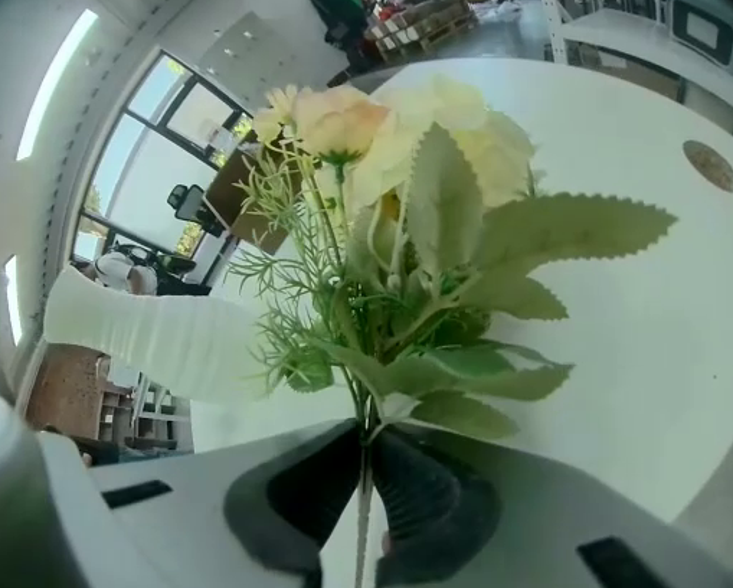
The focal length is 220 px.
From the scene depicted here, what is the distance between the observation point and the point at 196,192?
2.26 metres

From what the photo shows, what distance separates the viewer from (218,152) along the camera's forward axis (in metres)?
2.55

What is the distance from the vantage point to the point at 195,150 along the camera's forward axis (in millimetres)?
2354

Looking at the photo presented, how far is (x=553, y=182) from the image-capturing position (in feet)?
0.46

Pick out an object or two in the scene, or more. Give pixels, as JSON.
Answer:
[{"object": "flowers", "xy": [411, 222]}]
